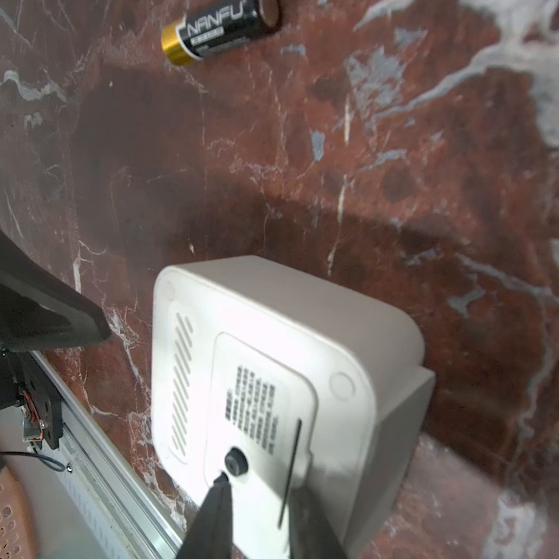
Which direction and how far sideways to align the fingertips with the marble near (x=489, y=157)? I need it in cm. Right by 5.7cm
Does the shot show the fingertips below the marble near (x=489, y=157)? Yes
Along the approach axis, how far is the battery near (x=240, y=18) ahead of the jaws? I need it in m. Approx. 0.073m
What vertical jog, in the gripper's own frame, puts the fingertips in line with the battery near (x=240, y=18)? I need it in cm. Up by 11.4cm
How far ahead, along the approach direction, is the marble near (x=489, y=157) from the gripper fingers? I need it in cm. Approx. 3.0cm
